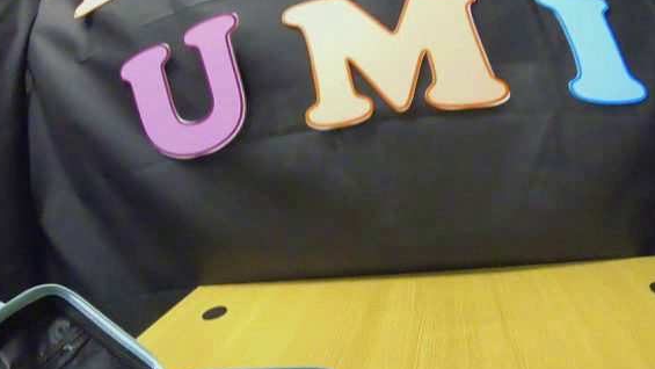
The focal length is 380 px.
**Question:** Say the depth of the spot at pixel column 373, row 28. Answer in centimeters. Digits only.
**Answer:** 64.6

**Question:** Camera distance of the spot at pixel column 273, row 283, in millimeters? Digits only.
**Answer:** 773

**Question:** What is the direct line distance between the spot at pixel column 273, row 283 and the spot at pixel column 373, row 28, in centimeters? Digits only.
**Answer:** 63.4

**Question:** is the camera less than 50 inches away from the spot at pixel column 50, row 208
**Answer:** Yes

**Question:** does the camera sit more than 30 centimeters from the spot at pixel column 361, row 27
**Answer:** Yes

